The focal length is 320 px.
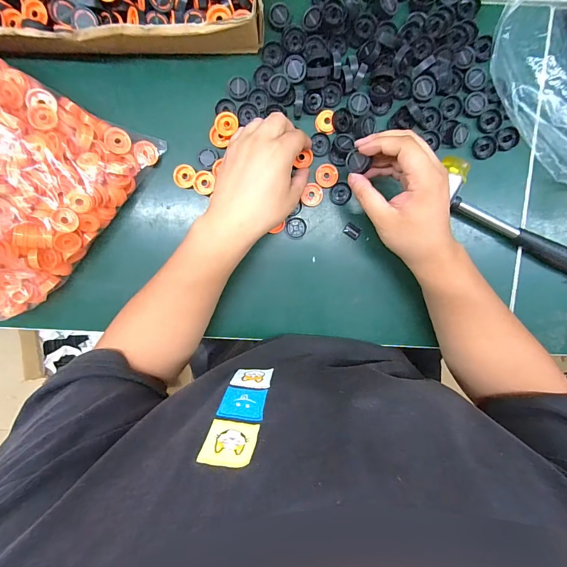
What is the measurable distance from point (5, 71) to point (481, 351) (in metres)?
0.56

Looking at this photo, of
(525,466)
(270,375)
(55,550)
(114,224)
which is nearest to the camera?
(55,550)

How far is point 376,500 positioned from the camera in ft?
0.65

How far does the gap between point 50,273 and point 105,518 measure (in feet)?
0.97

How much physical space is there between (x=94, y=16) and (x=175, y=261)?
25.2 cm

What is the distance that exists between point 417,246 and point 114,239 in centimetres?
34.5

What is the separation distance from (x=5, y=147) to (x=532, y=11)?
0.57 m

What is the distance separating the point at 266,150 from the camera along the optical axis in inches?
11.72

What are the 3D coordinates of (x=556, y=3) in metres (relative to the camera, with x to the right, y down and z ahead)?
(0.305, -0.313, 0.361)

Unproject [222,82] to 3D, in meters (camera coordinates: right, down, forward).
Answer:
(-0.070, -0.229, 0.370)

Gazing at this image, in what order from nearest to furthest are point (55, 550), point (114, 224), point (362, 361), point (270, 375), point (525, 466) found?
point (55, 550), point (525, 466), point (270, 375), point (362, 361), point (114, 224)

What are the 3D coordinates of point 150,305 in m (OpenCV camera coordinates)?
(-0.136, 0.023, 0.331)

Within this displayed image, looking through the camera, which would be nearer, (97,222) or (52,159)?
(52,159)

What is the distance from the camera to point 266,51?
361mm

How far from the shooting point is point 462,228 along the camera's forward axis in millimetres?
390

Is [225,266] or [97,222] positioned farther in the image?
[97,222]

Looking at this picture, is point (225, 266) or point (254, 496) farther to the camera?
point (225, 266)

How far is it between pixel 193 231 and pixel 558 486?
0.34m

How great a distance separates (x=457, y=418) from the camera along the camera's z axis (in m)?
0.26

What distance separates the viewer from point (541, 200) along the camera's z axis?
0.39m

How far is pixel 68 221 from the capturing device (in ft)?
1.12

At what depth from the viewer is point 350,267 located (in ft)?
1.31

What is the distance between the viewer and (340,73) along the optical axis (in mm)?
350
